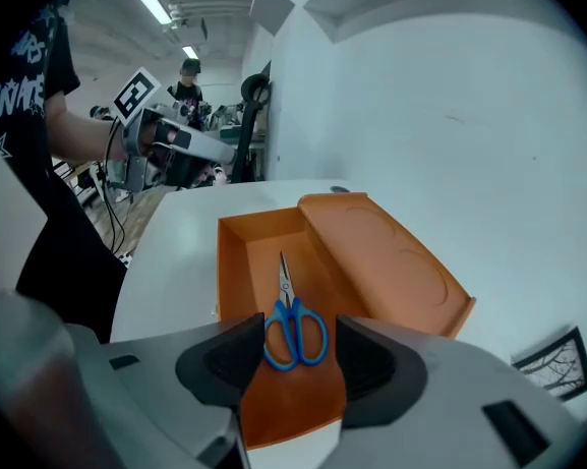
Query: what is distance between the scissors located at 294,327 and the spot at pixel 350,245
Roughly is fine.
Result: 0.13 m
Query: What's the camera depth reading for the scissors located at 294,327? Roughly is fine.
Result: 0.17 m
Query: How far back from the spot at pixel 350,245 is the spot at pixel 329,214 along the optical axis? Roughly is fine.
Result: 0.05 m
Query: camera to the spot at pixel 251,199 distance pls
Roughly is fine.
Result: 0.41 m
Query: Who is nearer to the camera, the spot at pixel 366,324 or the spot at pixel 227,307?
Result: The spot at pixel 366,324
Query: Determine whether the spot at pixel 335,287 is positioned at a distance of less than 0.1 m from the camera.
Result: No
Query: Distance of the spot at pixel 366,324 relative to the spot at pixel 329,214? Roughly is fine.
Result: 0.19 m
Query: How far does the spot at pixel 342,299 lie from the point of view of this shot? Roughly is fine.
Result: 0.20 m
